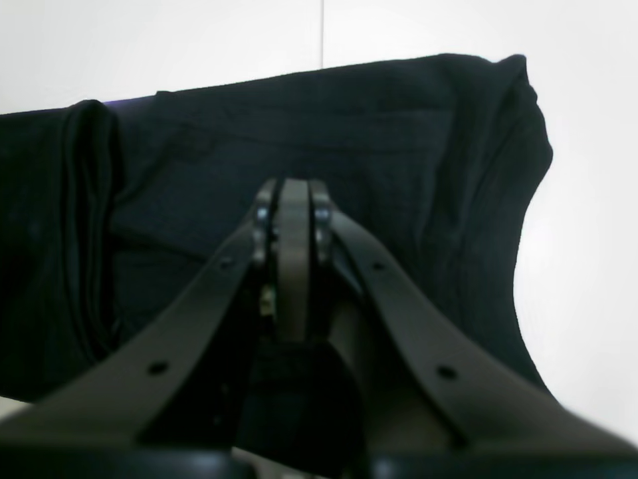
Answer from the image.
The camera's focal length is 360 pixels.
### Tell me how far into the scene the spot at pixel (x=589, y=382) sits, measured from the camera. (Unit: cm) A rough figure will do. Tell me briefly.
Somewhere near 18 centimeters.

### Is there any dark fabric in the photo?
Yes, there is dark fabric in the photo.

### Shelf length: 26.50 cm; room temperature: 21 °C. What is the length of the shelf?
26.50 cm

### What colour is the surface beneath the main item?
The surface is white.

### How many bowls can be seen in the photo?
There are no bowls in the photo.

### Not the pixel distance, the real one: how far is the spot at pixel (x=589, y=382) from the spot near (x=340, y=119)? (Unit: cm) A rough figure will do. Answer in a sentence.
It comes to 18 centimeters.

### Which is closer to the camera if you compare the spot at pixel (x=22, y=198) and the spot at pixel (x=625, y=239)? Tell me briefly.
The spot at pixel (x=625, y=239).

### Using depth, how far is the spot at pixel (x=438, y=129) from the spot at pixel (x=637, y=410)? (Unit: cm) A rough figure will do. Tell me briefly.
Somewhere around 16 centimeters.

